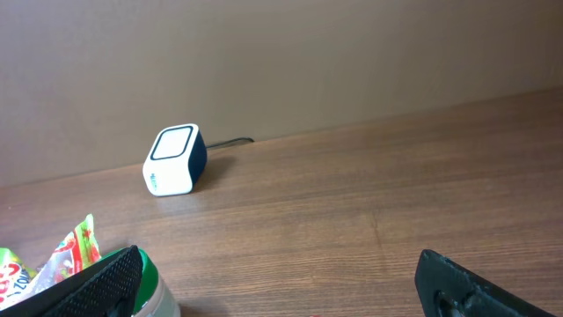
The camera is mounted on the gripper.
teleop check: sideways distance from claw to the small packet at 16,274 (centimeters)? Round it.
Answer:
31 cm left, more or less.
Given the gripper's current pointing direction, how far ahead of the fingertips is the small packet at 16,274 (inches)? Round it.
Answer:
7 in more.
